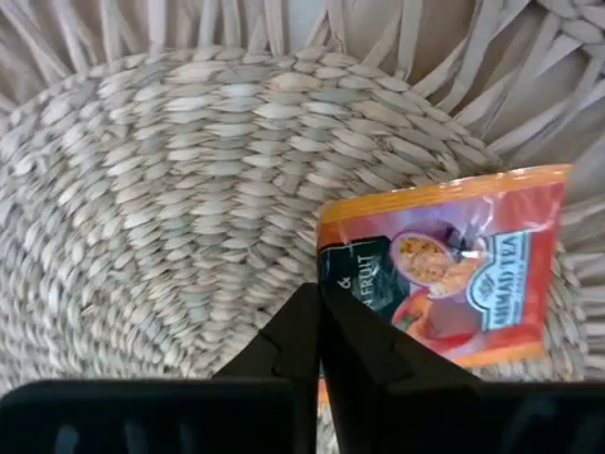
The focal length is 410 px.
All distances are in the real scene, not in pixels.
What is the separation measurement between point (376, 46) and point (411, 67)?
11 mm

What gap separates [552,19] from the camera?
103 mm

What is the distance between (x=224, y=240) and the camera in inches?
5.39

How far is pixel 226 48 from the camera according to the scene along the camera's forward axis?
0.114m

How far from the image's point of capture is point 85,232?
0.143 metres

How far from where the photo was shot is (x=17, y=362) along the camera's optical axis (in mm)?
175

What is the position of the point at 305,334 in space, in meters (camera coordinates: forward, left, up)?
(0.074, 0.000, -0.020)

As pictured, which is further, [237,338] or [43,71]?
[237,338]

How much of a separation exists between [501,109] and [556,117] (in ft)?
0.048

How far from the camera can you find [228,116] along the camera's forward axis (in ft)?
0.397

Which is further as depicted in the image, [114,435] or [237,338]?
[237,338]

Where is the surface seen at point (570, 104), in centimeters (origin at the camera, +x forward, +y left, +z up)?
(11.1, -7.1, 3.2)

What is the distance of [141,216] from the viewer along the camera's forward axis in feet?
0.449

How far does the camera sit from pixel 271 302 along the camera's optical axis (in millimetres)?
143

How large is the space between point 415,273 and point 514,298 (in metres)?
0.033

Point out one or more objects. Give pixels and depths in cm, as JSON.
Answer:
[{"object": "red-orange tea sachet", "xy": [445, 270], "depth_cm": 11.9}]

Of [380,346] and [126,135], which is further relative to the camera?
[126,135]
